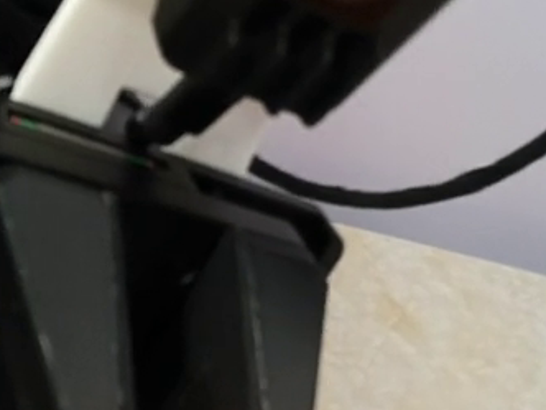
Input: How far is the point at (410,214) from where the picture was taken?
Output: 76.8 centimeters
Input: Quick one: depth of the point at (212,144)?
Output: 17.6 centimeters
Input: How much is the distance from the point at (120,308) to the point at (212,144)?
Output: 6.0 centimeters
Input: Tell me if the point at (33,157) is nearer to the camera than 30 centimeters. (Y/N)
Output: Y
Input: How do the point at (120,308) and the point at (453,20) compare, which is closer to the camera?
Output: the point at (120,308)
